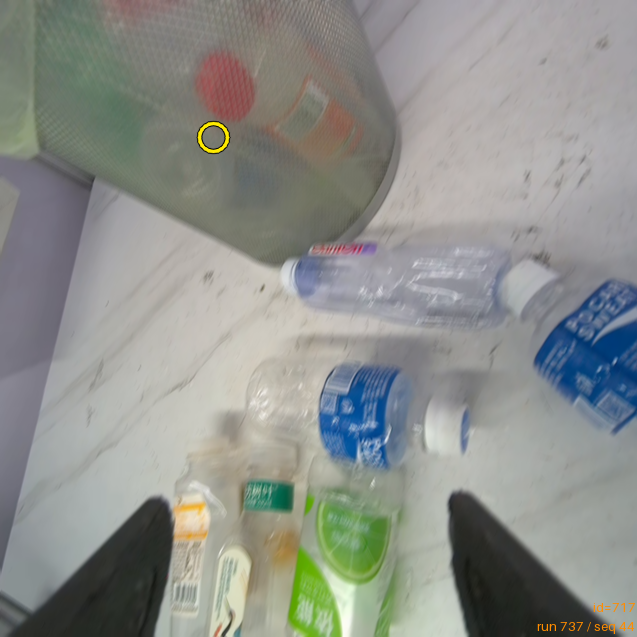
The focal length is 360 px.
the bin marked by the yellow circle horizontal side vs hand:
Left.
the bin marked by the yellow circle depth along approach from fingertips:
17 centimeters.
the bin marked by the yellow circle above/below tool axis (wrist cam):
Up 8 centimeters.
